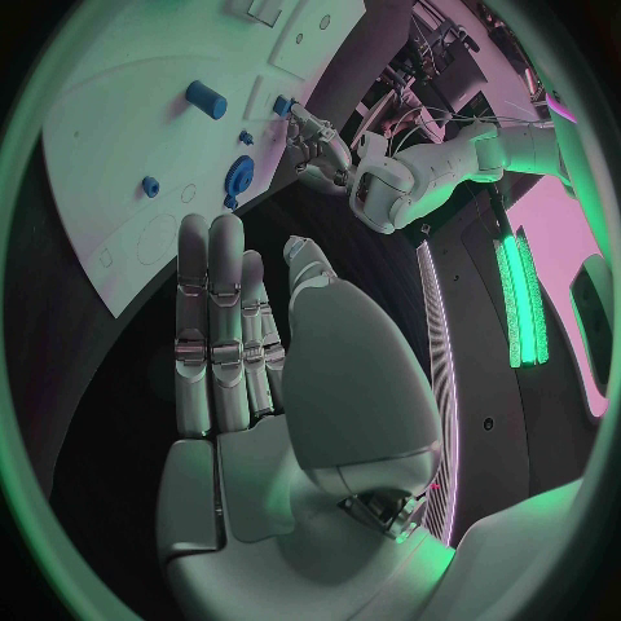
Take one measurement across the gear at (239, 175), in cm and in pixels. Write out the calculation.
Physical size ≈ 7.9 cm
Edges: (225, 205), (249, 158)
Apparent size = √((249 - 225)² + (205 - 158)²) = 53 px
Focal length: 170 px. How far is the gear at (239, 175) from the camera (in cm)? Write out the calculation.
Distance = focal length × physical size / apparent size = 170 × 7.9 / 53 = 25.3 cm
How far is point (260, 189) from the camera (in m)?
0.387
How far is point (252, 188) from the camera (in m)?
0.346
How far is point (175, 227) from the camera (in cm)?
19.5
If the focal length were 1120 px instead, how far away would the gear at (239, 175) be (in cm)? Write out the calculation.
Distance = focal length × physical size / apparent size = 1120 × 7.9 / 53 = 166.9 cm
